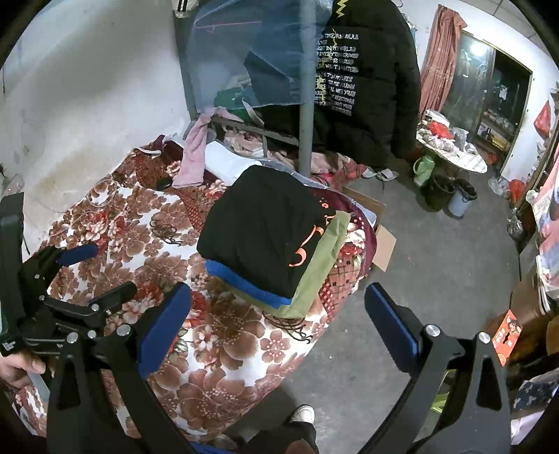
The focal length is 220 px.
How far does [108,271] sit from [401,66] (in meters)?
1.220

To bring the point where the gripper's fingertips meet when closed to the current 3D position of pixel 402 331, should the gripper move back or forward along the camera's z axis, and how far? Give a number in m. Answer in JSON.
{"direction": "back", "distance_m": 0.060}

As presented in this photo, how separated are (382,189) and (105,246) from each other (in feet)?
6.752

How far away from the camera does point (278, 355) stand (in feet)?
1.542

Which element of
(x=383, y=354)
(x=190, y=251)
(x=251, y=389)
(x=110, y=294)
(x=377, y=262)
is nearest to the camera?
(x=110, y=294)

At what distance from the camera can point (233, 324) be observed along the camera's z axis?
50.8 centimetres

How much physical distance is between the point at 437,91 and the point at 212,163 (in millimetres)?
2733

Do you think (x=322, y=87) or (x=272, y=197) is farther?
(x=322, y=87)

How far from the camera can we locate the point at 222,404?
37.3cm

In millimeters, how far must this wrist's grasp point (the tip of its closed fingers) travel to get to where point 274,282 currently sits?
307

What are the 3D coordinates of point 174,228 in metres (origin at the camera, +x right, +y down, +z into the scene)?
(-0.415, 0.011, 0.769)

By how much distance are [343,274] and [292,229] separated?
0.231 metres

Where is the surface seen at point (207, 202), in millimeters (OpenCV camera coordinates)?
(-298, -99, 839)

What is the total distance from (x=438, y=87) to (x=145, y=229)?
3148mm

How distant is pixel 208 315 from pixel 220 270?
0.142 metres

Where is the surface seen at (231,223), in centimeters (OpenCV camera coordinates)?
(-11.2, -0.6, 49.1)

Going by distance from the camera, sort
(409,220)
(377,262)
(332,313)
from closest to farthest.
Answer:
(332,313), (377,262), (409,220)

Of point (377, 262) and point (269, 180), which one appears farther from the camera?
point (377, 262)

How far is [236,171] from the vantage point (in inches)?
33.84

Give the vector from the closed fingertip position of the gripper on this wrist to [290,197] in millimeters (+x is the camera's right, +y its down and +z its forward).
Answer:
(24, -108, 392)

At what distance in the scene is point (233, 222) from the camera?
492mm

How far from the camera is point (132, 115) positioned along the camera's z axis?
0.889 m

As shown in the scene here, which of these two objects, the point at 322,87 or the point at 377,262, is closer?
the point at 322,87

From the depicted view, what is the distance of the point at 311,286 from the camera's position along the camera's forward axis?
21.06 inches

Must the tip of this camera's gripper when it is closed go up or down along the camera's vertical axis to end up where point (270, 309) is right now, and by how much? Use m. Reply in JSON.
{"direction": "down", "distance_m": 0.173}

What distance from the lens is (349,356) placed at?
90.1 cm

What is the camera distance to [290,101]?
643mm
